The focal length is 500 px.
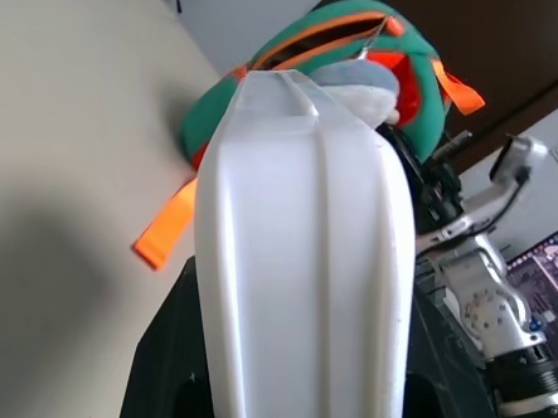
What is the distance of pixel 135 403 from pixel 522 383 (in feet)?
1.762

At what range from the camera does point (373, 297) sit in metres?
0.072

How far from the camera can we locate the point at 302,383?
2.90 inches

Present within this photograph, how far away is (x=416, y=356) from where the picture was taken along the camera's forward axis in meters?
0.082

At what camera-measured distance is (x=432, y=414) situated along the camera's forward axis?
0.075m

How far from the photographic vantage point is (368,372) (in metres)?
0.073

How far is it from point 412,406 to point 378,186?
3.6cm

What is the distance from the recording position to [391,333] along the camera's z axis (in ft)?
0.237

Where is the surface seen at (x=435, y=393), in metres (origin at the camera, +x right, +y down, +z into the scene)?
(0.024, 0.028, 0.076)

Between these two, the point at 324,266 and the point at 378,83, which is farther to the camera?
the point at 378,83

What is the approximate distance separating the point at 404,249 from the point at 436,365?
0.023 metres

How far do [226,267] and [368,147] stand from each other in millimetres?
27

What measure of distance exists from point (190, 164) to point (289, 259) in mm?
462

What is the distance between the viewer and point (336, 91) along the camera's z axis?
1.516 feet

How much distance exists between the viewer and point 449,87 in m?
0.532

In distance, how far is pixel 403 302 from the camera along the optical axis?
0.239 feet

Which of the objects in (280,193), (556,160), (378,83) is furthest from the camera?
(556,160)

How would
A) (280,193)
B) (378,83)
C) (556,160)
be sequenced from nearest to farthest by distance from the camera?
(280,193), (378,83), (556,160)

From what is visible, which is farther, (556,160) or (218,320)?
(556,160)

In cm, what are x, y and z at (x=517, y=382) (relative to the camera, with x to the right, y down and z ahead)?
(24.6, 18.0, 51.7)

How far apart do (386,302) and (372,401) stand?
1.5 cm

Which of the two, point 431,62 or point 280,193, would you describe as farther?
point 431,62

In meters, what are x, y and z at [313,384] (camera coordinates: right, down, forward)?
(0.005, 0.026, 0.074)
